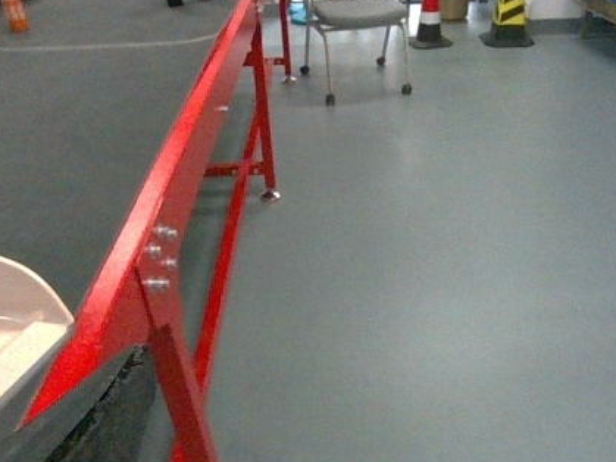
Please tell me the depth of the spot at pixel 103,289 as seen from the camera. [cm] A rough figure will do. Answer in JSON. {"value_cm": 60}
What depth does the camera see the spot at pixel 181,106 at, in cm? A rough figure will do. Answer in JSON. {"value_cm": 105}
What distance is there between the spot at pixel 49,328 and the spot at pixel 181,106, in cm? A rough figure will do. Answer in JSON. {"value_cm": 79}
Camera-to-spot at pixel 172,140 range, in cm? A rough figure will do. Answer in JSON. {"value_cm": 90}
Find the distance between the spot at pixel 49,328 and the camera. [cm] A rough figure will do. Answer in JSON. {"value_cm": 31}
